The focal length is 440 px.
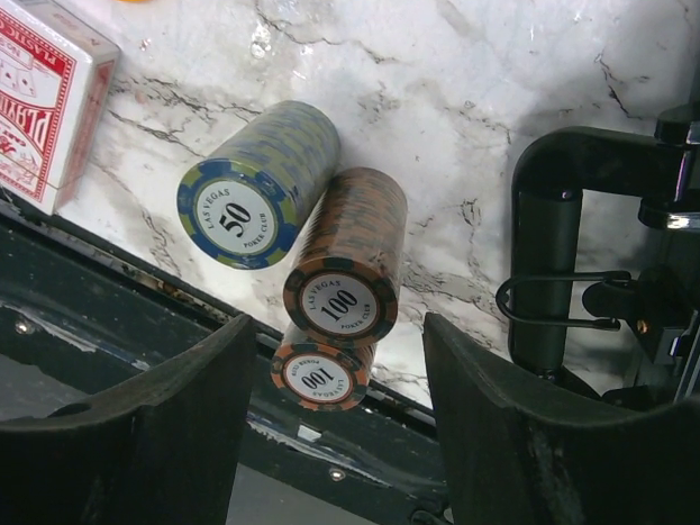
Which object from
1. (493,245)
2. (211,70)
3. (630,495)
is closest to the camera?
(630,495)

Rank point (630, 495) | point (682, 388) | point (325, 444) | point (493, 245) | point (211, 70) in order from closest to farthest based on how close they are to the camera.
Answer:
point (630, 495), point (682, 388), point (211, 70), point (493, 245), point (325, 444)

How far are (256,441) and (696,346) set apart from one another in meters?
0.278

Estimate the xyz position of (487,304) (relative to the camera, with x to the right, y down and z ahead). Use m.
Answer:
(0.069, 0.021, 0.221)

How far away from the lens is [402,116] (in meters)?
0.178

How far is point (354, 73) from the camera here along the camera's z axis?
0.172 m

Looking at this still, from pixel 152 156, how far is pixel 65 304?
140mm

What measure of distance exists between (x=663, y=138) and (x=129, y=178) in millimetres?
221

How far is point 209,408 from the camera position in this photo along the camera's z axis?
100mm

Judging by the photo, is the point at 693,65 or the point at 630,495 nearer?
the point at 630,495

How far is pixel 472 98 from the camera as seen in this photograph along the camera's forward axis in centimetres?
16.9

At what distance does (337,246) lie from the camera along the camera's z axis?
14.4cm

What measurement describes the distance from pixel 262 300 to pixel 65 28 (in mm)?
150

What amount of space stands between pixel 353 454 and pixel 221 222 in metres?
0.234

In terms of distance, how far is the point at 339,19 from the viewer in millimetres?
162

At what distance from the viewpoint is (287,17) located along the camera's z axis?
16.5cm

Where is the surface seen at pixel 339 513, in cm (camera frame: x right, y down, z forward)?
(-0.8, 20.9, 36.3)

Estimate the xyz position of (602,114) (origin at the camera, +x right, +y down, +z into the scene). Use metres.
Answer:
(0.095, -0.056, 0.163)

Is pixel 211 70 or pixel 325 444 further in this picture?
pixel 325 444

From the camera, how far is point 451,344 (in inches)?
4.23

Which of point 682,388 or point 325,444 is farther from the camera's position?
point 325,444

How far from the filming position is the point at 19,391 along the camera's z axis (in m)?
0.349

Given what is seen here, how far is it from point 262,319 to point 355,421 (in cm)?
9.9
